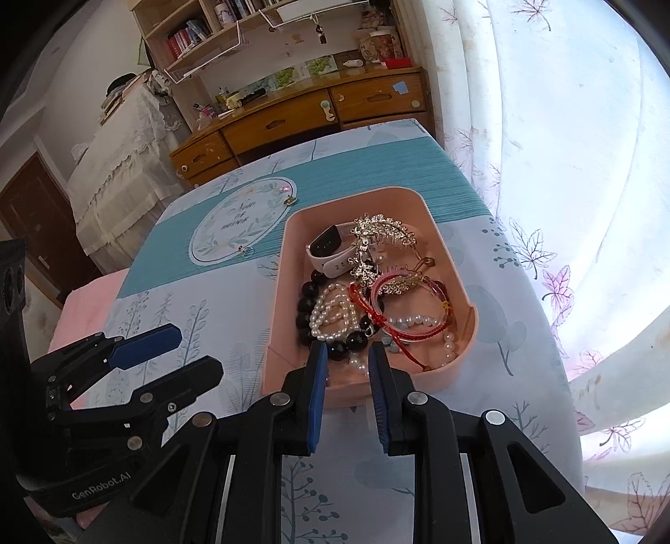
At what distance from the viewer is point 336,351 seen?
177 millimetres

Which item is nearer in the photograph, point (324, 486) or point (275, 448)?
point (275, 448)

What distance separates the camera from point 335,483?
13.5 cm

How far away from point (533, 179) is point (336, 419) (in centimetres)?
35.4

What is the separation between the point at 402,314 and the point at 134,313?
419 mm

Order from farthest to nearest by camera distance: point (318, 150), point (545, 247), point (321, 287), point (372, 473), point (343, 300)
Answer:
point (318, 150) > point (545, 247) > point (321, 287) > point (343, 300) > point (372, 473)

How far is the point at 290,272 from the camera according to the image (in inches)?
8.44

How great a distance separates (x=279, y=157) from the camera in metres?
0.479

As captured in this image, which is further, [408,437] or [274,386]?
[274,386]

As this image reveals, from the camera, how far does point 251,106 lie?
0.864m

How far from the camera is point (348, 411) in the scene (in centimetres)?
16.5

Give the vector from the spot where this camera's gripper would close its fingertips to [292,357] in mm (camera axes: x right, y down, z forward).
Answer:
(-40, 14, 51)

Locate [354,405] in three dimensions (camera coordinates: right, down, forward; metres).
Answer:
(0.006, 0.081, 0.164)

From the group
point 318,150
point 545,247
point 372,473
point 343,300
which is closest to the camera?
point 372,473

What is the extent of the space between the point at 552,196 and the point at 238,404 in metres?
0.417

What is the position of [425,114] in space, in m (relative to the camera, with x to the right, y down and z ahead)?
(0.295, -0.649, 0.764)

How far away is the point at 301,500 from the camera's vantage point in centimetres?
13.1

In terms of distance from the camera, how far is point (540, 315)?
0.525 feet

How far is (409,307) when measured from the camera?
0.197m

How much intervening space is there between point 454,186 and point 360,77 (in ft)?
2.423

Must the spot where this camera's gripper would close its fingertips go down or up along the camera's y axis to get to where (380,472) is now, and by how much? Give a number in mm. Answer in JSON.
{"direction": "down", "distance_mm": 82}

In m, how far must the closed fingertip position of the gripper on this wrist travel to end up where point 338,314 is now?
0.075

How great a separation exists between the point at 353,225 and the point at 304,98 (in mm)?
831

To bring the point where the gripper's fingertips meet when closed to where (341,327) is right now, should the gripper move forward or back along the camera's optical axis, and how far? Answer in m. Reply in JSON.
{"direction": "forward", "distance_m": 0.062}

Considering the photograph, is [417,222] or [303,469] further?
[417,222]

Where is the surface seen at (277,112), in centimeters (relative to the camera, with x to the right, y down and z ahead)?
(-26.5, -68.1, 80.0)

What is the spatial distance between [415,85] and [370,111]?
20.0 cm
